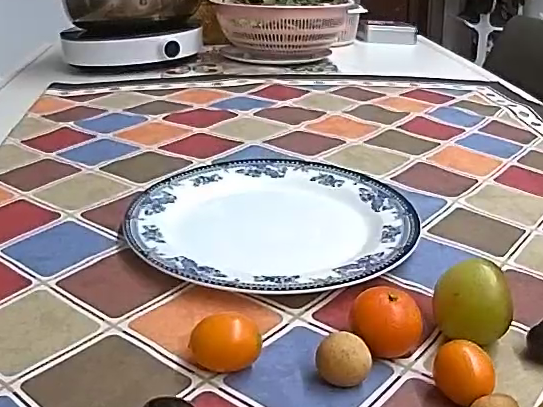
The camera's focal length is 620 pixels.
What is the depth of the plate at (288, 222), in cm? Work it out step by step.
Actual size ≈ 21.9 cm
Edges: (122, 226), (420, 226)
Size in pixels = 420 - 122 = 298 px
Distance = focal length * actual size / size in pixels = 620 * 21.9 / 298 = 45.6 cm
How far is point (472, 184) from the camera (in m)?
0.537
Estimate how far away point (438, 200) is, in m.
0.507
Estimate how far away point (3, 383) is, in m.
0.321
